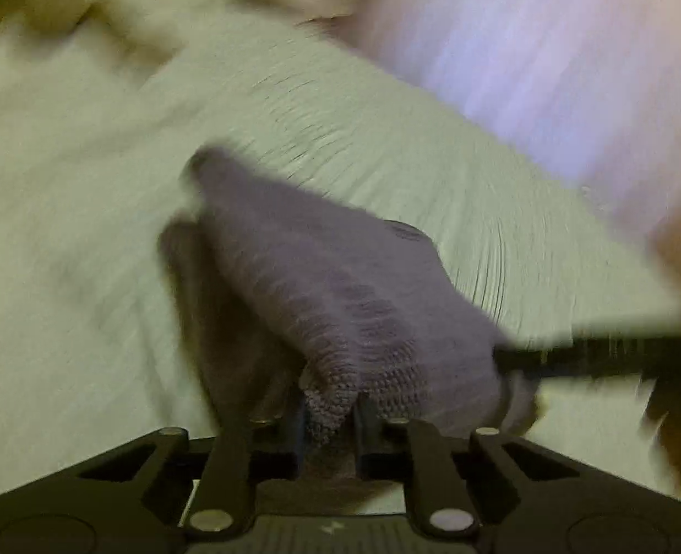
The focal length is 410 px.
Prompt: Pixel 407,199 from the curtain seen at 560,62, distance? Give it in mm.
Response: The distance is about 1459mm.

Prompt: Is pixel 407,199 more than 1100mm from where the picture was taken? (yes/no)
Response: no

Prompt: Depth-wise, pixel 246,68 or the curtain seen at 560,62: which comes first?
Response: Pixel 246,68 sits closer.

Prompt: distance from camera to pixel 417,133? Give it in mm.
Response: I'd estimate 835mm.

Prompt: Camera distance of pixel 188,376? Give it in mm.
Response: I'd estimate 211mm.

